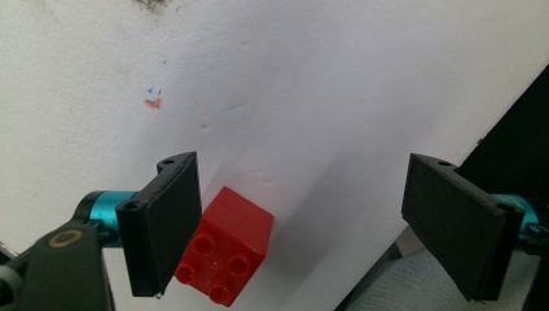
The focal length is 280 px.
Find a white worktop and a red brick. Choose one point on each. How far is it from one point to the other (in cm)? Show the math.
White worktop: at (324, 97), depth ≈ 13.2 cm
Red brick: at (225, 253), depth ≈ 11.3 cm
Difference in the image plane ≈ 7.9 cm
Depth difference = 13.2 - 11.3 = 1.9 cm
Straight-line distance = sqrt(difference in the image plane^2 + depth difference^2) = sqrt(7.9^2 + 1.9^2) = 8.1 cm
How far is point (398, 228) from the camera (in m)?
0.142
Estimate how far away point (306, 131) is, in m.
0.136
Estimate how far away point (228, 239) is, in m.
0.111
